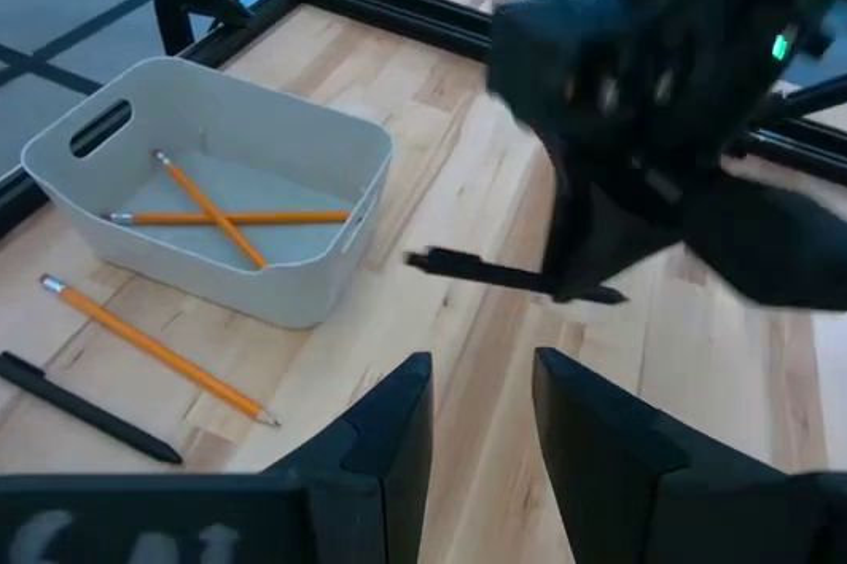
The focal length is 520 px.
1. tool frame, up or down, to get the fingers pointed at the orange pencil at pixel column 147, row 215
down
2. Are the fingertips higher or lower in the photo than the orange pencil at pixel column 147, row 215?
lower
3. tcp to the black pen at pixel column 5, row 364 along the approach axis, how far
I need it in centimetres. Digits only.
16.6
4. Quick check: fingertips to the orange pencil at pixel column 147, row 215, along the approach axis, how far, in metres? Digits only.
0.269
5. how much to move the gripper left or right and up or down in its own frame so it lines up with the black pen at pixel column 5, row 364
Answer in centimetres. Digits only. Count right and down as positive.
[-26.0, 9.0]
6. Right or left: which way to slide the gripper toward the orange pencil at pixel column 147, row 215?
left
